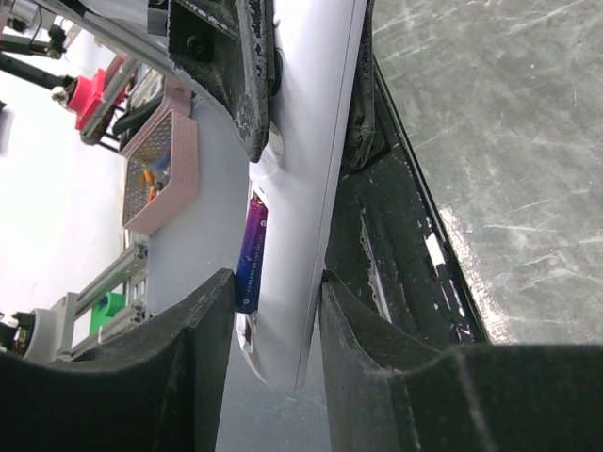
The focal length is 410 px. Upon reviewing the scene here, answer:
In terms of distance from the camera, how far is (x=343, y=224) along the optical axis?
423mm

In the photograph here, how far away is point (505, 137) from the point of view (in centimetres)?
33.7

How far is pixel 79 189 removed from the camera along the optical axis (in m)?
2.791

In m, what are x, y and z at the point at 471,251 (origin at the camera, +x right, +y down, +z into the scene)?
(0.135, 0.021, 0.329)

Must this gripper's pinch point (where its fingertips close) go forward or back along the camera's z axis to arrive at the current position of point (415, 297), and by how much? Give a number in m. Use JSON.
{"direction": "forward", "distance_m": 0.201}

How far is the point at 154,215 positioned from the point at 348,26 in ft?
2.159

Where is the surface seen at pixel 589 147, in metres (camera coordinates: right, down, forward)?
(0.204, -0.056, 0.292)

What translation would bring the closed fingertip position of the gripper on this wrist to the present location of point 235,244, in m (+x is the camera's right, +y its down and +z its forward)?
(-0.081, 0.007, 0.405)

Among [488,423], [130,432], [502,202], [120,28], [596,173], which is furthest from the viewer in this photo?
[120,28]

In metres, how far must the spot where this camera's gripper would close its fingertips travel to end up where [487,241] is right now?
0.233

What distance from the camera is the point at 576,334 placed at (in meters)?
0.266

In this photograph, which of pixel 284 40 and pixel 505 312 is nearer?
pixel 284 40

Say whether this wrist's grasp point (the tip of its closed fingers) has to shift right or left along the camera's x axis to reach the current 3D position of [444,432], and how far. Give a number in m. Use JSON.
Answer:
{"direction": "right", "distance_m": 0.023}

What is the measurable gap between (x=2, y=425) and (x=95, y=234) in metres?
2.987

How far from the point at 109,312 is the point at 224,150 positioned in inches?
14.99

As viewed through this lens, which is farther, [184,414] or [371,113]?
[371,113]

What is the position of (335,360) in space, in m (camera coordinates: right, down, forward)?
(0.008, 0.030, 0.092)

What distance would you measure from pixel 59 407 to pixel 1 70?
1386 millimetres

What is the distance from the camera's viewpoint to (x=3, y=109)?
2.691m

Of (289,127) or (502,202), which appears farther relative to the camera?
(502,202)

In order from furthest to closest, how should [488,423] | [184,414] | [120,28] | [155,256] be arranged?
[155,256], [120,28], [184,414], [488,423]

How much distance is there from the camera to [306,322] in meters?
0.137

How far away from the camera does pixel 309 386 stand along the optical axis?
397 mm

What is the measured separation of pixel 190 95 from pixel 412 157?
550mm

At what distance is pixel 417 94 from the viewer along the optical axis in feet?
1.358

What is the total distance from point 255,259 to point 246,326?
1.06 inches

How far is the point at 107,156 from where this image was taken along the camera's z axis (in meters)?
3.104
